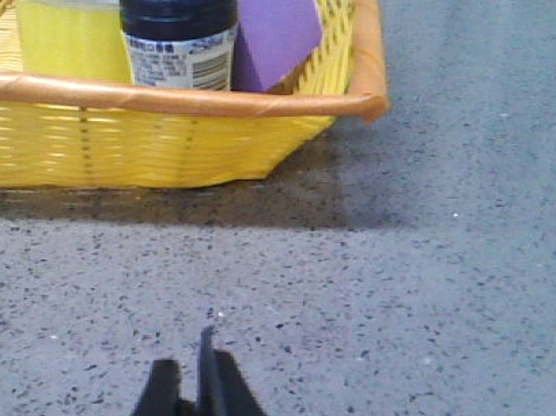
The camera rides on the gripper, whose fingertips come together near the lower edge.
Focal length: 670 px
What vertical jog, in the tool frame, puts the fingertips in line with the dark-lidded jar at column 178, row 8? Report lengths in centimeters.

up: 5.8 cm

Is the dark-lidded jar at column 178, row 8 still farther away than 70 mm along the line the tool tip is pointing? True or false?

true

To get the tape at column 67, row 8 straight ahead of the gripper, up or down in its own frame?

up

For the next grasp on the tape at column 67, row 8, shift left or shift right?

left

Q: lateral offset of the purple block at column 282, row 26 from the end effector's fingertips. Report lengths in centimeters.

right: 4.3 cm

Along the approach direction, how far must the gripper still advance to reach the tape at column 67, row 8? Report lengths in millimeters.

258 mm

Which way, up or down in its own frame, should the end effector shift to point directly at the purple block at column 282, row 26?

up

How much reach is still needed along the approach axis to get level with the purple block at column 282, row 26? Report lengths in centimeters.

23.8 cm

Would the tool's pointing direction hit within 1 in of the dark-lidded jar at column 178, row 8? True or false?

false

